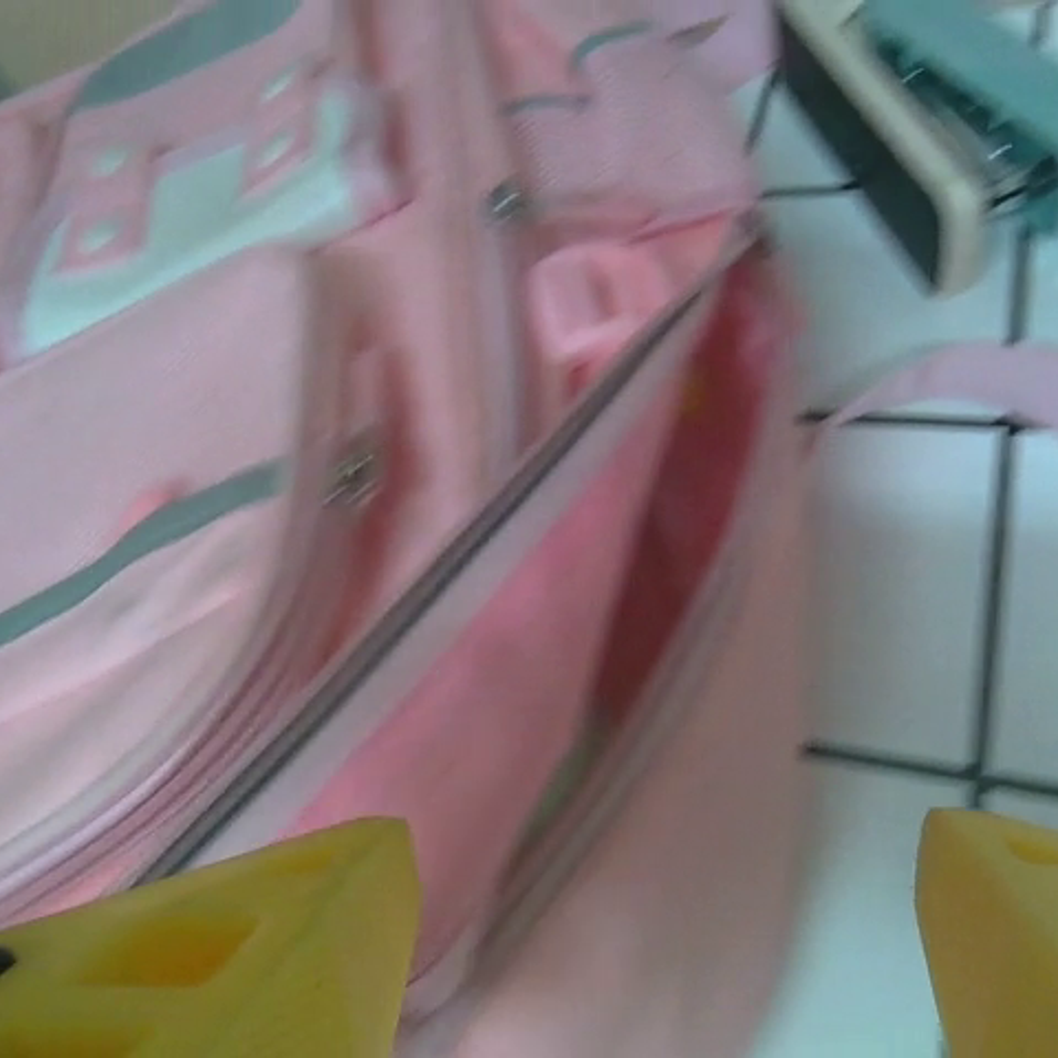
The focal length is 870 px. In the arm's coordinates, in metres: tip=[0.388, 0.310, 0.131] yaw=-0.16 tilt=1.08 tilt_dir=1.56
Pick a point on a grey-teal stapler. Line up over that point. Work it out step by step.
Grey-teal stapler: at (957, 133)
Where the gripper would land: (816, 992)
Offset right in the image ≈ 0.075 m
Offset up in the image ≈ 0.224 m
Image right, in the arm's axes = (cos(yaw), sin(yaw)) = (cos(-0.16), sin(-0.16)) = (0.987, -0.159)
Image up, in the arm's axes = (-sin(yaw), cos(yaw)) = (0.159, 0.987)
Move = offset right × image right + offset up × image up = 0.075 × (0.987, -0.159) + 0.224 × (0.159, 0.987) = (0.110, 0.209) m
New position = tip + move = (0.388, 0.310) + (0.110, 0.209) = (0.498, 0.519) m
Length of the move = √(0.110² + 0.209²) = 0.236 m
Already lined up (within 0.02 m)? 0.236 ≥ 0.02, so no
